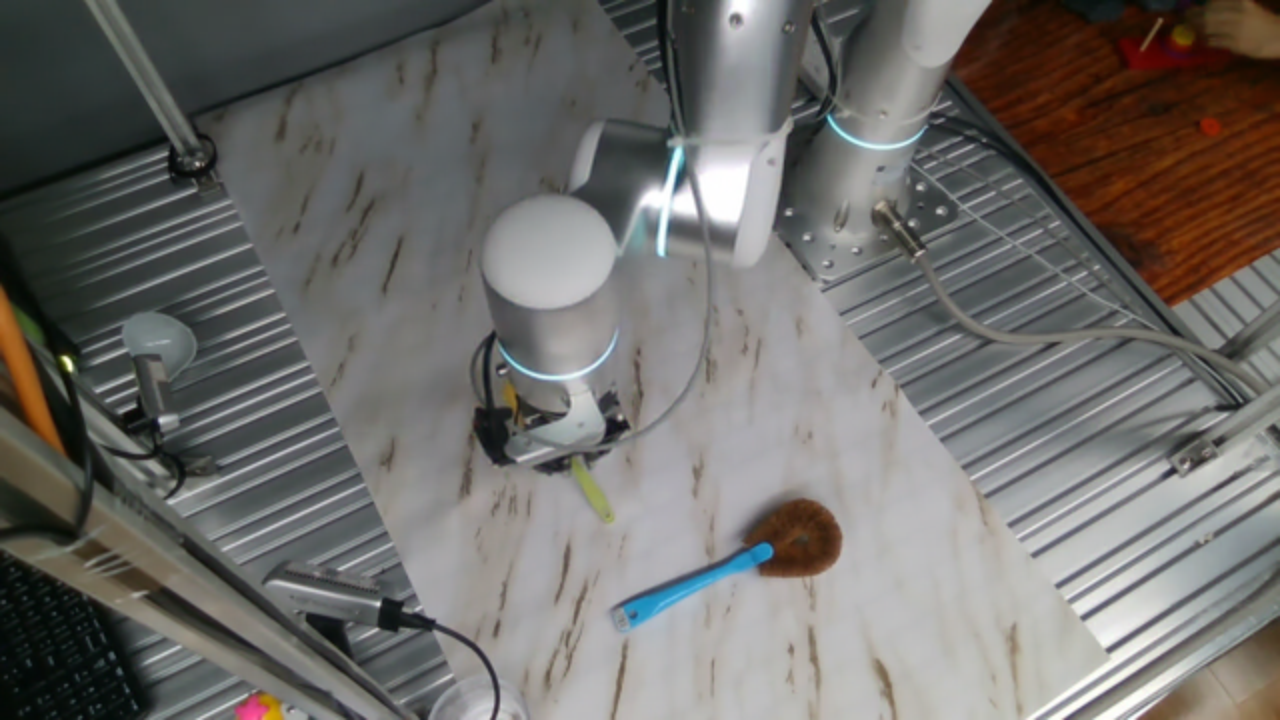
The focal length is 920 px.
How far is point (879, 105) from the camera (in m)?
1.026
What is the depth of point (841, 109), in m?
1.069
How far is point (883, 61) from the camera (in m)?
0.977
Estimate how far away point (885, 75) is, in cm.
98.9
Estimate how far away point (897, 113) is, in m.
1.031
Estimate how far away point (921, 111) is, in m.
1.040
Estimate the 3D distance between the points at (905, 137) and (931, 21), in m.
0.189
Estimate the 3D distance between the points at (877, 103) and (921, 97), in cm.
4.7
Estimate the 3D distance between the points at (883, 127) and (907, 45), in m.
0.123
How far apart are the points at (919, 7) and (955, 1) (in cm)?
3.5
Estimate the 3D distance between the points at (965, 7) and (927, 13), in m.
0.047
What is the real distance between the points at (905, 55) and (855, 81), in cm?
7.6
